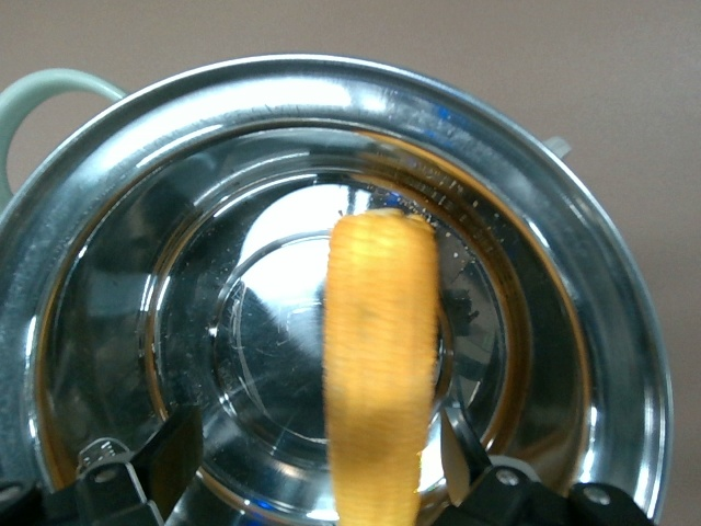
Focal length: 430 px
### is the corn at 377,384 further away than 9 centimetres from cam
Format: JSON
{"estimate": true}

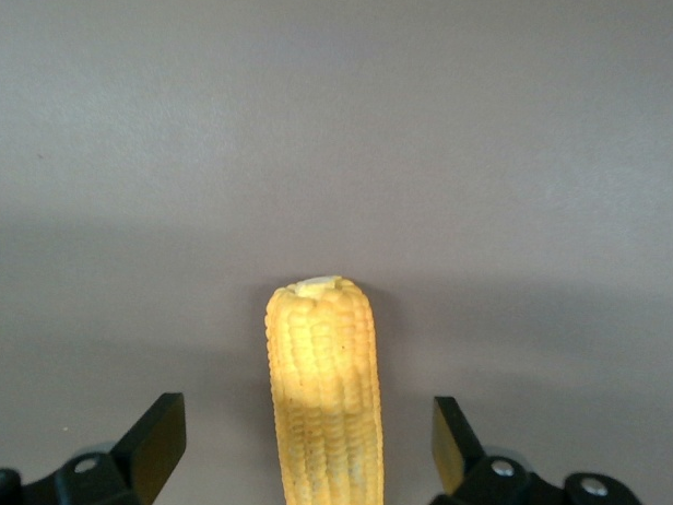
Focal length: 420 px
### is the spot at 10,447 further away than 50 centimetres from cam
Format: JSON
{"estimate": false}

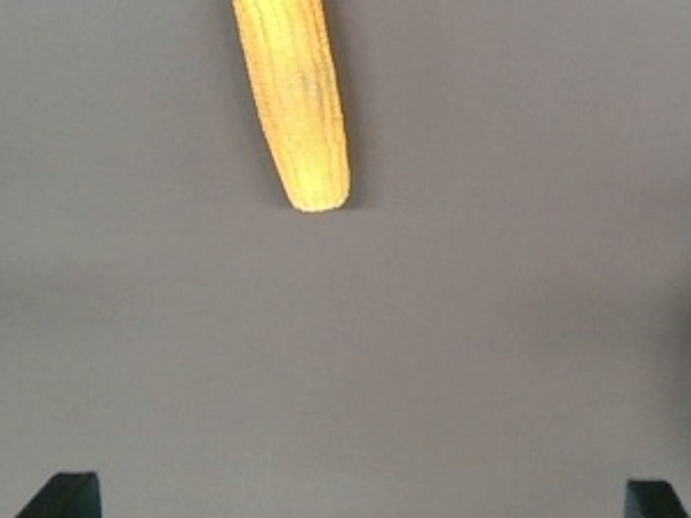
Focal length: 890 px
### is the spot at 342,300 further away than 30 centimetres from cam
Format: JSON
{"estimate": true}

